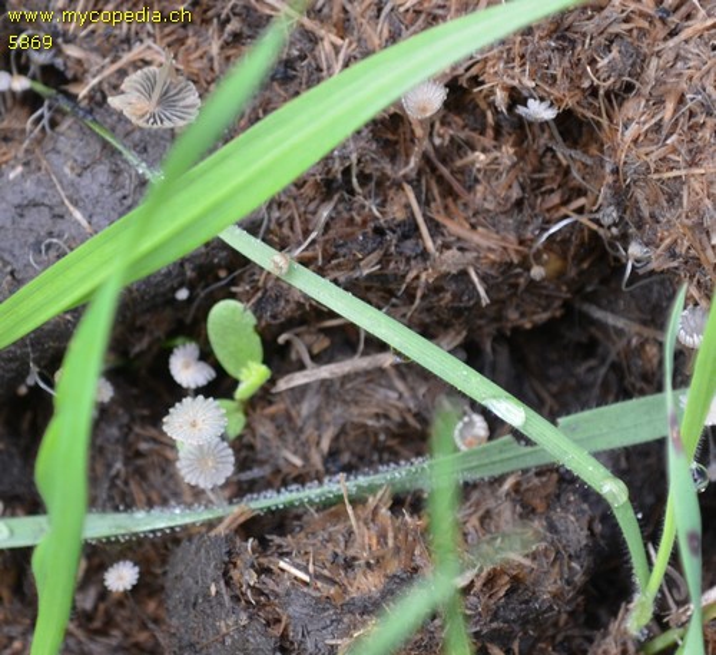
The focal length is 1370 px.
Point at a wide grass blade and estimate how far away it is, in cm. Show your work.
Location: (83, 393)
Opposite edges: (32, 651), (277, 23)
Span in pixels = √((277 - 32)² + (651 - 23)²) = 674 px
True span ≈ 4.4 cm
Distance = focal length × true span / span in pixels = 1370 × 4.4 / 674 = 8.9 cm
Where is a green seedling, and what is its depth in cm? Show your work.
Location: (236, 357)
Opposite edges: (231, 300), (239, 433)
Span in pixels = √((239 - 231)² + (433 - 300)²) = 133 px
True span ≈ 1.3 cm
Distance = focal length × true span / span in pixels = 1370 × 1.3 / 133 = 13.4 cm
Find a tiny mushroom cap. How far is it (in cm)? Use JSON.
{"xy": [158, 98], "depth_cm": 12.1}
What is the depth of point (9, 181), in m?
0.13
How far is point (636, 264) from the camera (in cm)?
12.5
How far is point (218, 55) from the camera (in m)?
0.13
